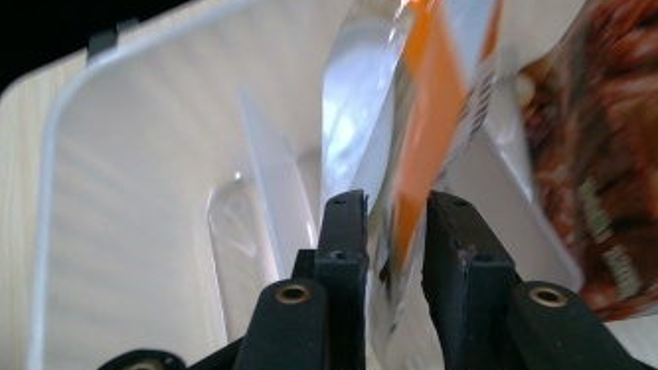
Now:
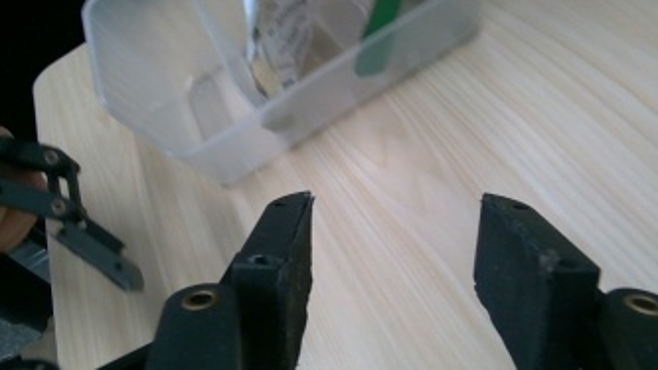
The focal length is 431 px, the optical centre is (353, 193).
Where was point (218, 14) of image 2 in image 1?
[273, 108]
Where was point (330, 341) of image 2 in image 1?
out of view
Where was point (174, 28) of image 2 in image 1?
[201, 123]
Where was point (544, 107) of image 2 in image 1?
out of view
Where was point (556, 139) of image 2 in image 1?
out of view
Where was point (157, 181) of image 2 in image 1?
hidden
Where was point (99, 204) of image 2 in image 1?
hidden
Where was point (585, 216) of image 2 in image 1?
out of view
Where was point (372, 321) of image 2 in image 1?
out of view
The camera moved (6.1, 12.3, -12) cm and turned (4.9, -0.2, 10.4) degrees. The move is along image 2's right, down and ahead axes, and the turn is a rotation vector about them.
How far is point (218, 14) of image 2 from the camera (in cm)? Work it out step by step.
In image 1: (273, 108)
Lens distortion: small
With the camera's turn undone = (273, 108) rotated by (-4.9, 0.2, -10.4) degrees = (265, 161)
Parallax in y = 161 - 14 = 147 px
Pixels from centre = 161 - 193 = -32 px
Depth = (focal length * move down - pixels from centre * move ahead) / parallax = (431 * 12.3 - (-32) * (-12)) / 147 = (5301.3 - 384) / 147 = 4917.3 / 147 = 33.5 cm
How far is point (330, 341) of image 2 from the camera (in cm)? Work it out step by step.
In image 1: out of view, so can't triangulate
Depth ≈ 22.0 cm
